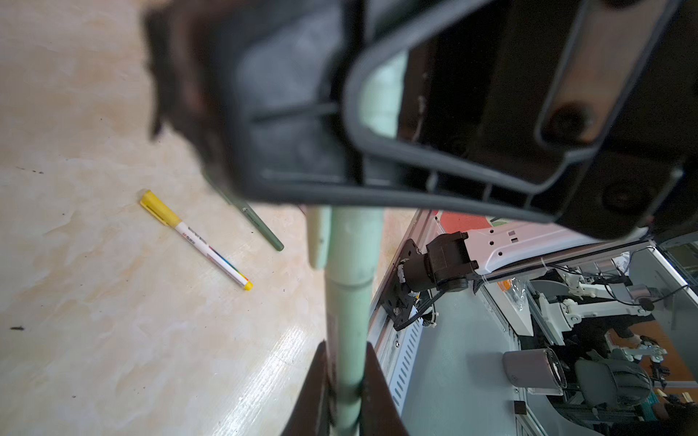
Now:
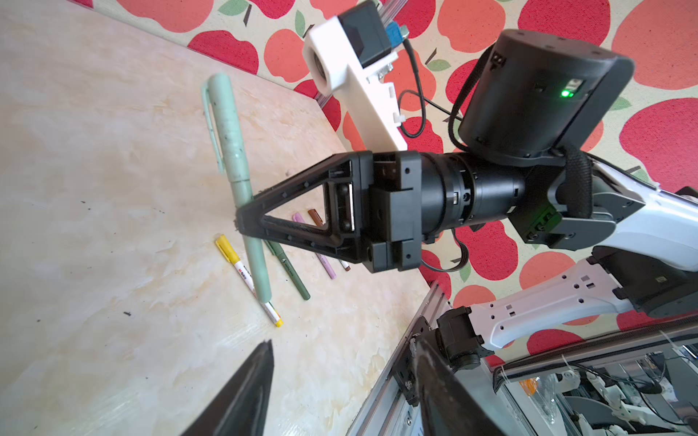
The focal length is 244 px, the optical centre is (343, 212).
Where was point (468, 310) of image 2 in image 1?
[464, 235]
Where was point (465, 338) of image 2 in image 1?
[458, 263]
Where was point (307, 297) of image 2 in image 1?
[280, 247]
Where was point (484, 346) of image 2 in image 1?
[477, 271]
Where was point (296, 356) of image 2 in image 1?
[274, 315]
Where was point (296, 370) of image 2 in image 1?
[276, 330]
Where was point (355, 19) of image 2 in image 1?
moved
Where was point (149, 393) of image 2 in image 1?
[84, 411]
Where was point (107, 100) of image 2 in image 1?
out of view
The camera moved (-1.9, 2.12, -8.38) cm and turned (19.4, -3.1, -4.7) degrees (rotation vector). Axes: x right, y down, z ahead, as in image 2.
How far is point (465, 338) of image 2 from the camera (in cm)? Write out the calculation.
Same point in image 1: (458, 263)
Lens distortion: small, but non-square pixels can throw off triangulation
Depth by eye ≈ 42.4 cm
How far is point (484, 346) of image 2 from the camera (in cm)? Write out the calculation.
Same point in image 1: (477, 271)
Lens distortion: small, but non-square pixels can throw off triangulation
Depth by eye ≈ 40.5 cm
